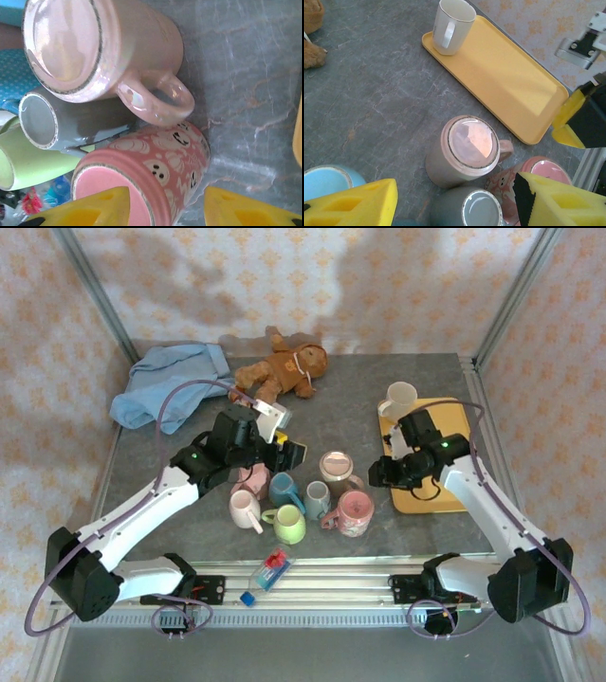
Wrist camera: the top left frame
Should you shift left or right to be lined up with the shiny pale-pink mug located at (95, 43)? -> left
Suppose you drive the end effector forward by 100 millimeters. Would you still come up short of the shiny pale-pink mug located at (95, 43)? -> No.
